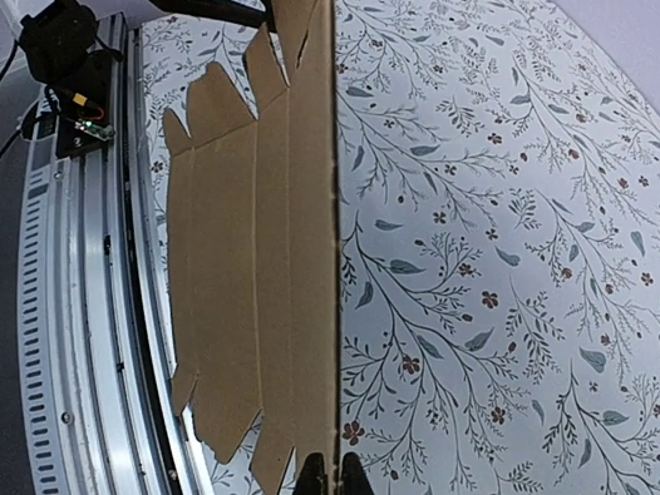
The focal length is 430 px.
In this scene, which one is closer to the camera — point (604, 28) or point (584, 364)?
point (584, 364)

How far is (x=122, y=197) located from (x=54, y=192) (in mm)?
92

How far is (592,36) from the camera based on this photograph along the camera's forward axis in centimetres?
57.8

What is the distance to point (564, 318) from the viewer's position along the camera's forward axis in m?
0.36

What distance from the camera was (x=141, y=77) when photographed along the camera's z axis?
19.83 inches

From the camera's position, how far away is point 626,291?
372 millimetres

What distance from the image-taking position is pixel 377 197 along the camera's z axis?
41.7cm

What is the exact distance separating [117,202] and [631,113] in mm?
684

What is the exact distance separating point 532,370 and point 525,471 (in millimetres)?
90

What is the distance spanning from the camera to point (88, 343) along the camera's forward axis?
0.34m

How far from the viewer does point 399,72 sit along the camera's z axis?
505 millimetres

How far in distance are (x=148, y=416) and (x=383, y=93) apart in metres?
0.42

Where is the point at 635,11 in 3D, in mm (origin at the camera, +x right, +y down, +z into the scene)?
(470, -362, 471)

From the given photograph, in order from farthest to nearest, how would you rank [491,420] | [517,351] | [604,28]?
1. [604,28]
2. [517,351]
3. [491,420]

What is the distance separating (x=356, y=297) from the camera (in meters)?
0.37

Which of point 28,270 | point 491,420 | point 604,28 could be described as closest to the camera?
point 491,420

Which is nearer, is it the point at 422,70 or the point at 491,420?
the point at 491,420

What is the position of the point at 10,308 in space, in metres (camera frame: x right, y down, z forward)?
(-0.328, 0.063, 0.352)

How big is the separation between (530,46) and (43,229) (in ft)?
2.27

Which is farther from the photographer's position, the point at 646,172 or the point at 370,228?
the point at 646,172

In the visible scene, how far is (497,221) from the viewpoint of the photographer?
407 mm

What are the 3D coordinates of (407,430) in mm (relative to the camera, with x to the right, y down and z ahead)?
(62, 146, 318)

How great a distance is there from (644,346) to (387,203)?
30.6 cm
